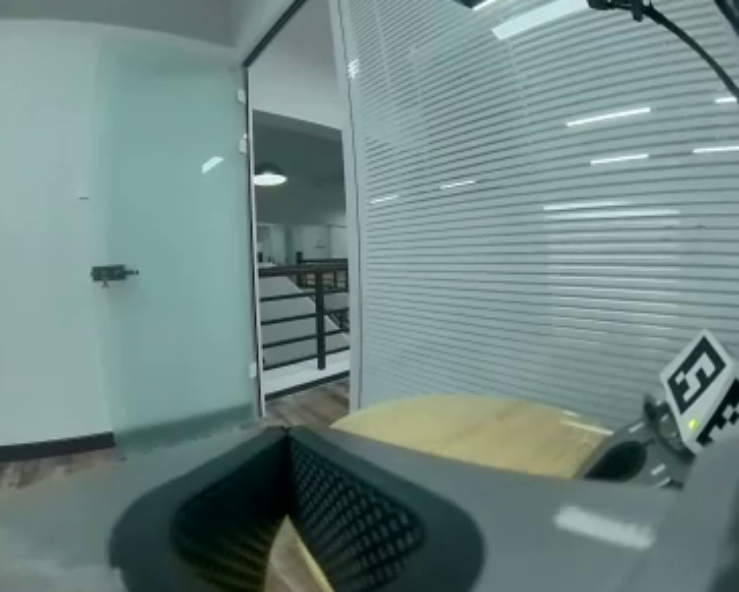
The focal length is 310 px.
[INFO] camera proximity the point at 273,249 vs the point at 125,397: point at 125,397
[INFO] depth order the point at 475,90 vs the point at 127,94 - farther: point at 127,94
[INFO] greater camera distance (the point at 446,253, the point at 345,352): point at 345,352
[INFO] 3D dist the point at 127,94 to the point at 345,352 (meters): 2.5
